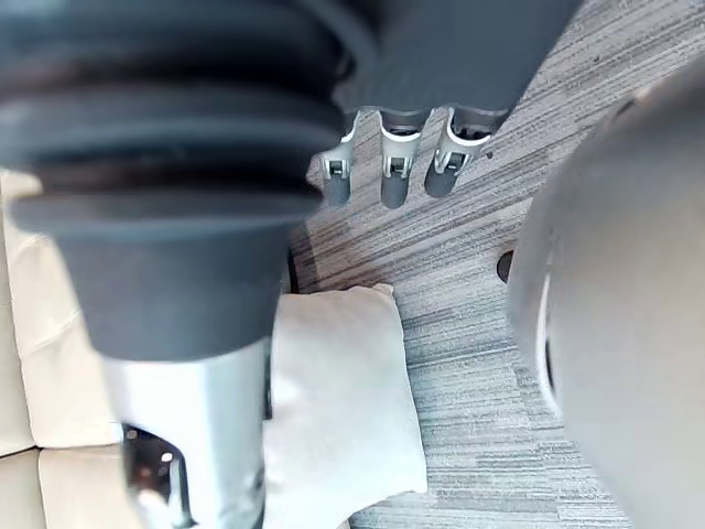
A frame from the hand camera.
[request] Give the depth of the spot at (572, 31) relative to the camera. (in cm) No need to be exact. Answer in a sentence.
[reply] The distance between the lens and the spot at (572, 31) is 48cm.
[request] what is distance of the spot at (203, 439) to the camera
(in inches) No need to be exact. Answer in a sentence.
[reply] From where the picture was taken, the spot at (203, 439) is about 3in away.
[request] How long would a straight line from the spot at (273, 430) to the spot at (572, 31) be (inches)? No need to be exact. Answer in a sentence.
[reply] As the crow flies, the spot at (273, 430) to the spot at (572, 31) is 27in.
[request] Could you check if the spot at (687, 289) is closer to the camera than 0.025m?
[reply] No
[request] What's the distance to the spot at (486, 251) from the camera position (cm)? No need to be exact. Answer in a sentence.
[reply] The camera sees the spot at (486, 251) at a depth of 55cm.
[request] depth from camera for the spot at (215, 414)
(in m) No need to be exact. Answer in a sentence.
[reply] The estimated depth of the spot at (215, 414) from the camera is 0.07m.
